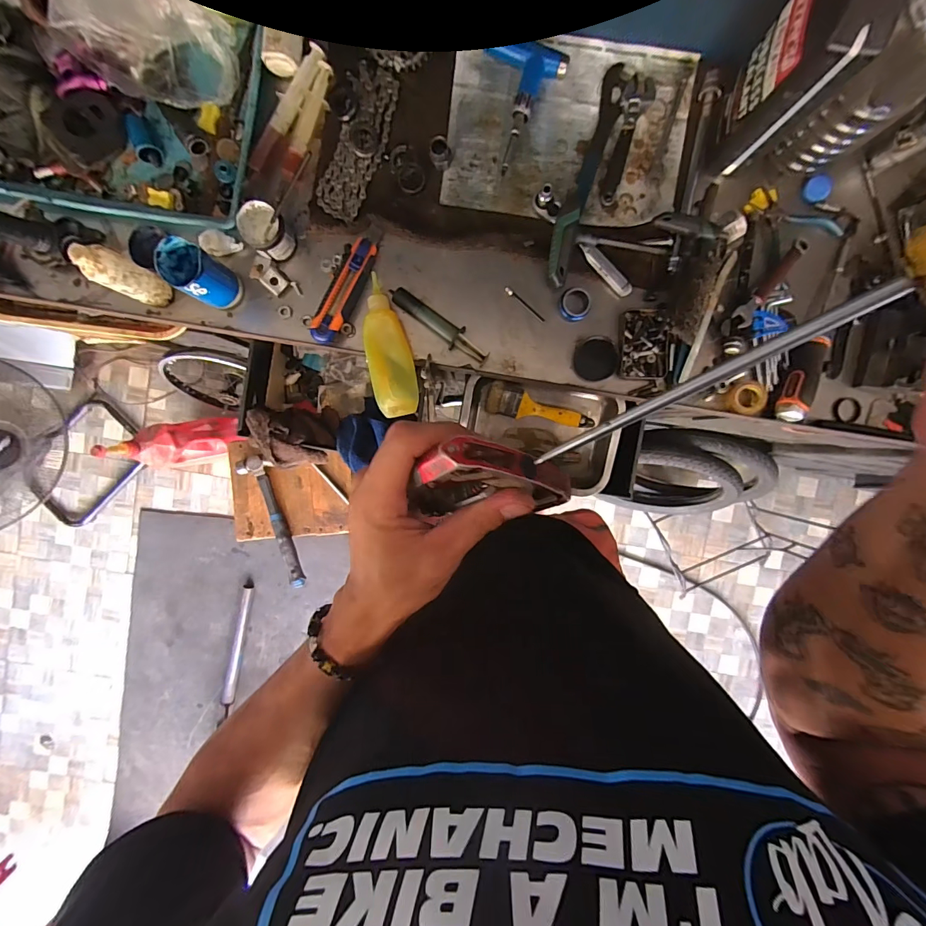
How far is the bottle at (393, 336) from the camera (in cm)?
53.3
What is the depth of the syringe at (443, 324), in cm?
53.3
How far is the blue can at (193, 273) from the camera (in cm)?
50.5
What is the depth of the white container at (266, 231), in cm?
51.3
